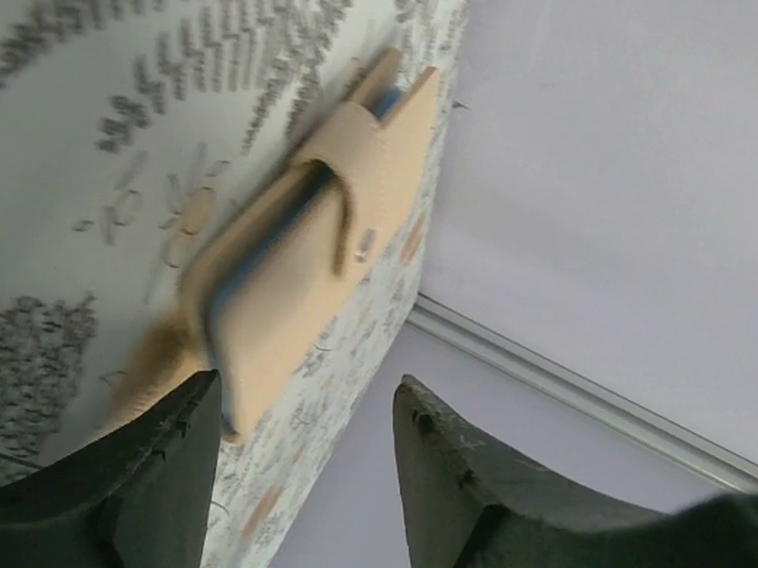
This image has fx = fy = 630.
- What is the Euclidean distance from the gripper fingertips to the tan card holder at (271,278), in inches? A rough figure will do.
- 1 in
